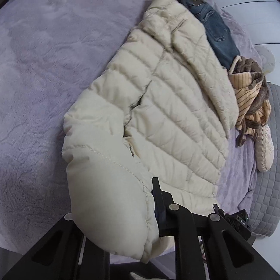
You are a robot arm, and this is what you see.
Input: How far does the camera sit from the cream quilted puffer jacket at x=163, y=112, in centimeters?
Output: 17.3 centimeters
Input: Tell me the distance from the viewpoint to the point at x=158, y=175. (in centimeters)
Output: 17.6 centimeters
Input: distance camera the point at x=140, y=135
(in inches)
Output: 6.1 inches
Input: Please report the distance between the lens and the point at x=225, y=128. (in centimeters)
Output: 34.2 centimeters
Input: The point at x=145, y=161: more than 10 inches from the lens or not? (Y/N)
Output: N
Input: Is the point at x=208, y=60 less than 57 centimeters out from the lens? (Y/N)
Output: Y
